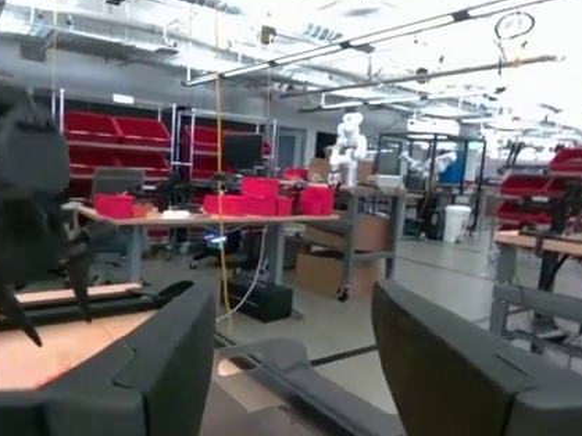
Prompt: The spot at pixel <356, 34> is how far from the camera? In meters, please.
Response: 4.88 m

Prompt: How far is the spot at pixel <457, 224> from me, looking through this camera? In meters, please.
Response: 5.47 m

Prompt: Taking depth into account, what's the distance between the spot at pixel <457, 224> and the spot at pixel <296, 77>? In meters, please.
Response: 2.54 m

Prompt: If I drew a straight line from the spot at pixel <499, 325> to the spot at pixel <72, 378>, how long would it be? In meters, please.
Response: 2.80 m

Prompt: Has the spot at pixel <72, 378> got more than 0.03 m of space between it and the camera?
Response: Yes

